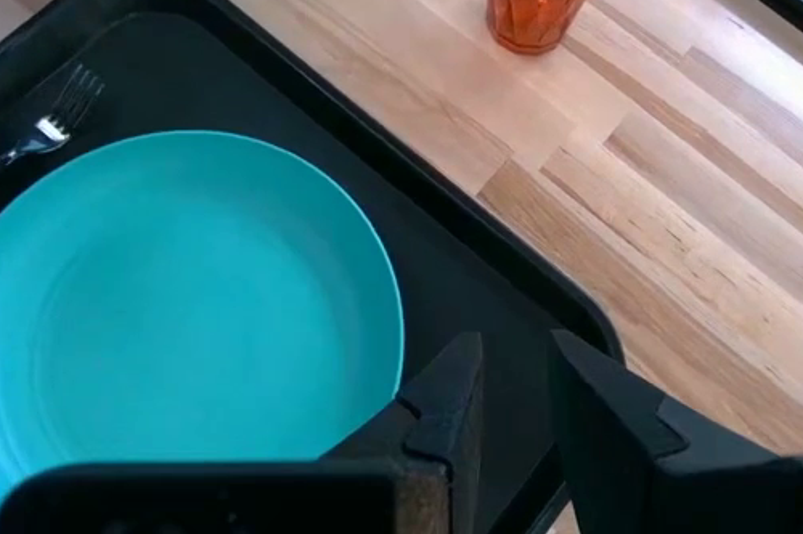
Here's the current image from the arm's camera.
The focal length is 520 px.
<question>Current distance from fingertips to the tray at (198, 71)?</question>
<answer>about 0.353 m</answer>
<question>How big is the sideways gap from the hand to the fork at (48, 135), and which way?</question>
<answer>left: 0.285 m</answer>
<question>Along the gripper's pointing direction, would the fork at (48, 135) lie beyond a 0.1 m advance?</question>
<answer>yes</answer>
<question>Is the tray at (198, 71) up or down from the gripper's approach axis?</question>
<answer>up</answer>
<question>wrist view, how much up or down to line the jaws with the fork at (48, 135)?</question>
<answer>up: 0.015 m</answer>
